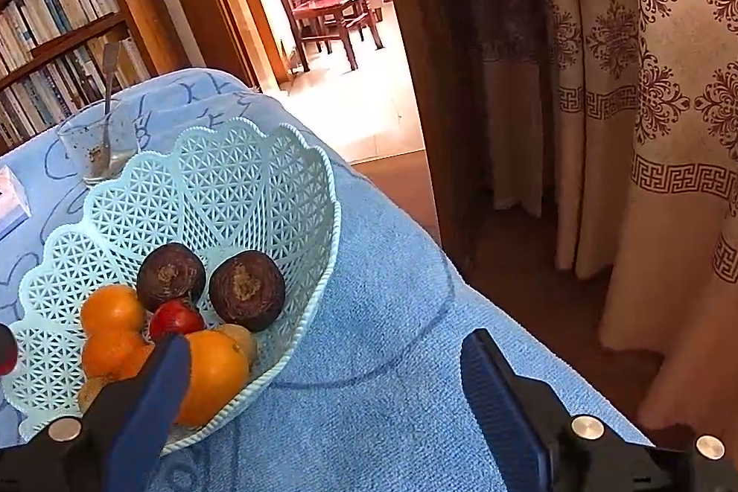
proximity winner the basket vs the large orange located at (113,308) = large orange
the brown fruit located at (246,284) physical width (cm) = 3.8
